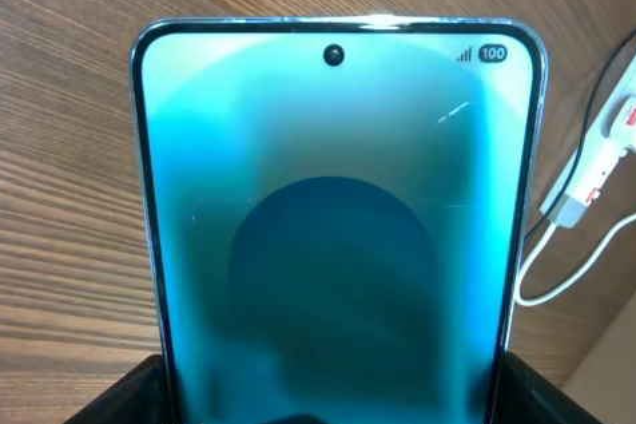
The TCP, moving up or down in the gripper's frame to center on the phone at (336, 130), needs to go 5 centimeters up.
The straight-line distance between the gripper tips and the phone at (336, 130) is 5 centimeters.
